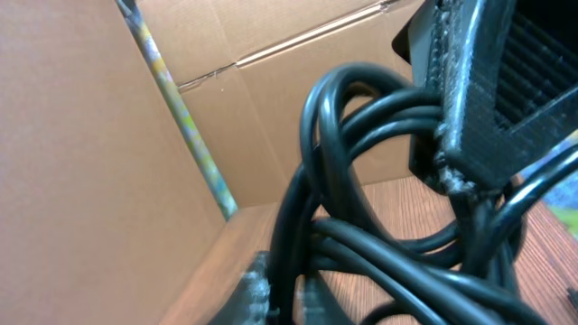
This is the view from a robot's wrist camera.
Prompt: Tell me how far into the scene pixel x=539, y=46 sits, measured from the camera. Report lengths in centimeters. Answer in a sentence.
Response: Pixel x=539, y=46 sits about 8.3 cm away.

Prompt: Work out how far pixel x=281, y=182 is from the camera's viewpoint. Report lengths in centimeters. Tell me briefly.
Response: Somewhere near 92.4 cm.

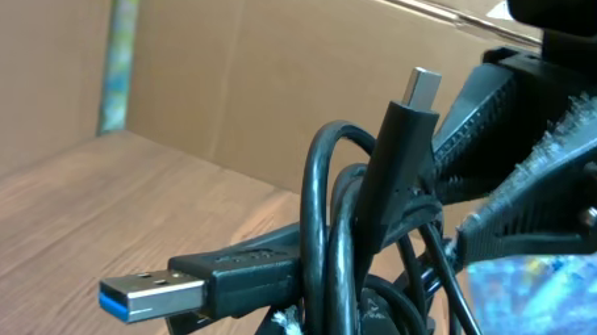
Prompt: Tell me how far into the scene pixel x=1, y=151 sits, measured from the camera. Report lengths in centimeters. Answer in a sentence.
Response: Pixel x=1, y=151 sits about 71.3 cm away.

Prompt: Work out how far pixel x=274, y=112 is from the camera's viewpoint. Report lengths in centimeters. Tell me briefly.
Response: Somewhere near 86.8 cm.

